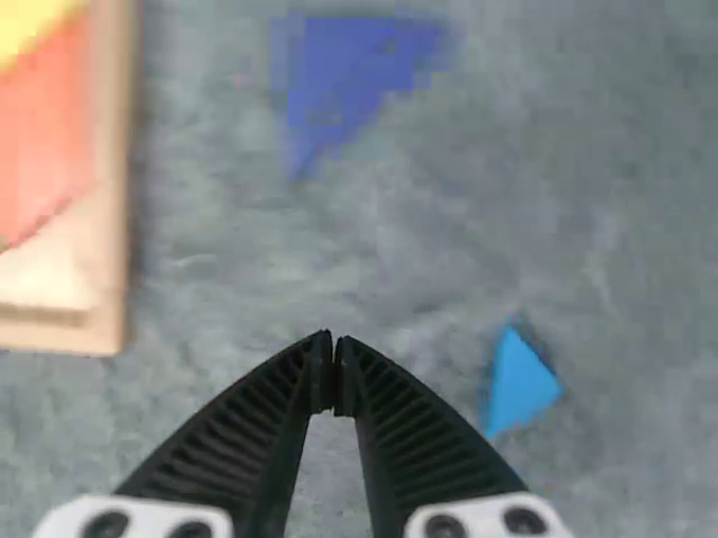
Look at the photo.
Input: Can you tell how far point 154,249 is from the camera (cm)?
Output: 17.3 centimeters
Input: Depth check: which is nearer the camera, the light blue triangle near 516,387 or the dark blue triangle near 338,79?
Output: the dark blue triangle
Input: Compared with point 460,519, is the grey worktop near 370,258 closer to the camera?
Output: nope
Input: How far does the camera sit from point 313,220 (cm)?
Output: 17.0 centimeters
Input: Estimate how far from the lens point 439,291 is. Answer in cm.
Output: 17.9 centimeters
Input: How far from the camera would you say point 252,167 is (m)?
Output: 0.164 meters
